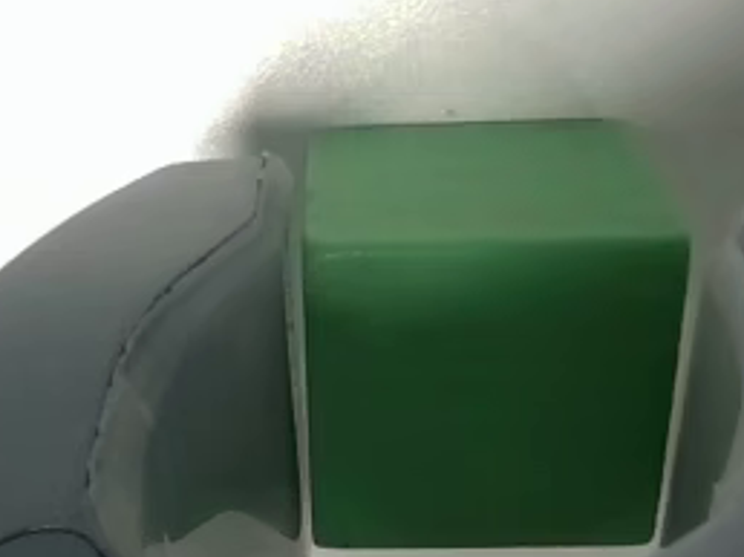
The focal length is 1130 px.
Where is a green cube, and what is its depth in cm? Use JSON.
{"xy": [494, 269], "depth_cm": 11.0}
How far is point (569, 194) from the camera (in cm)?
11.9
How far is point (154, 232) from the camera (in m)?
0.105
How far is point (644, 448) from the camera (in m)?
0.118
